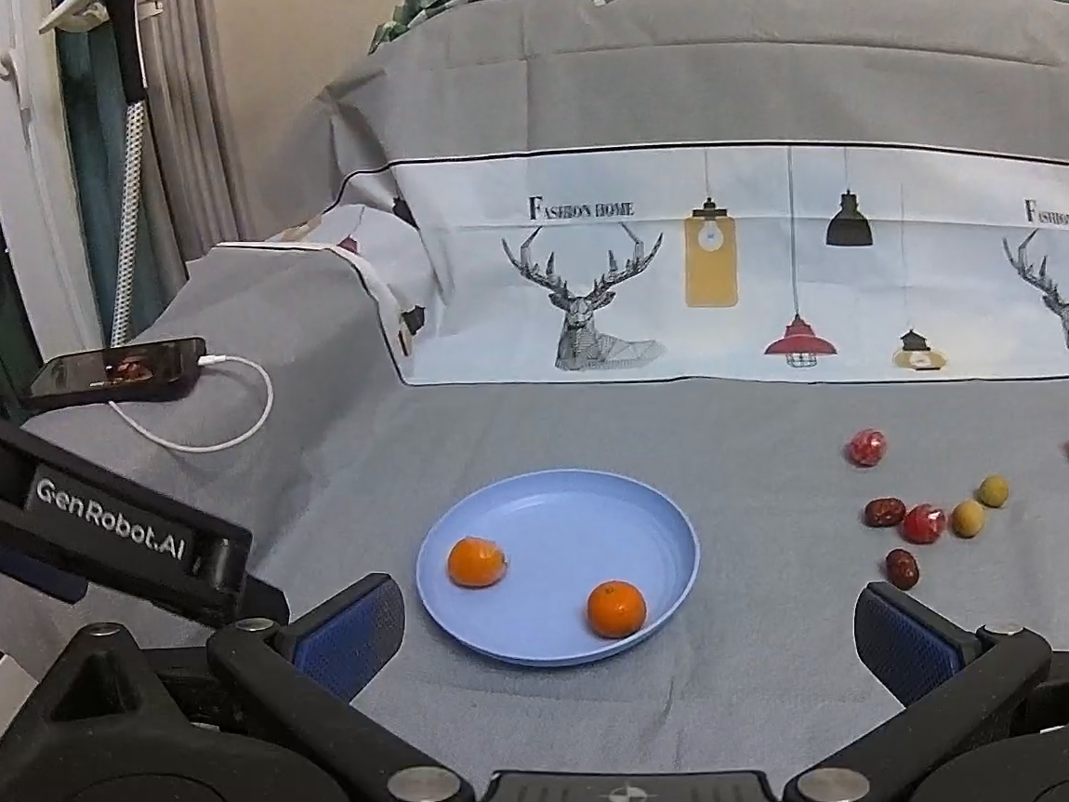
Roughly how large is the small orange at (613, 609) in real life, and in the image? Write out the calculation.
Real span ≈ 3.8 cm
Opposite edges: (587, 609), (646, 609)
Span in the image = 646 − 587 = 59 px
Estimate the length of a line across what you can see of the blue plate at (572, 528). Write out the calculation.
Real span ≈ 19.9 cm
Opposite edges: (416, 568), (697, 568)
Span in the image = 697 − 416 = 281 px
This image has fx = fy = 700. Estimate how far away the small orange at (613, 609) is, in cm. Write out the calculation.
Depth = focal length × real span / span in the image = 700 × 3.8 / 59 = 45.1 cm
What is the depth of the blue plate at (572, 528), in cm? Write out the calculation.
Depth = focal length × real span / span in the image = 700 × 19.9 / 281 = 49.6 cm
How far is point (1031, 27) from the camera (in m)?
0.669
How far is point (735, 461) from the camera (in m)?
0.605
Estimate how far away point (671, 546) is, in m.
0.499
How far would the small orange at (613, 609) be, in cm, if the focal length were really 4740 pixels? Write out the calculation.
Depth = focal length × real span / span in the image = 4740 × 3.8 / 59 = 305.3 cm
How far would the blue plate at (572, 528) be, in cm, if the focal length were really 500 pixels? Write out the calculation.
Depth = focal length × real span / span in the image = 500 × 19.9 / 281 = 35.4 cm
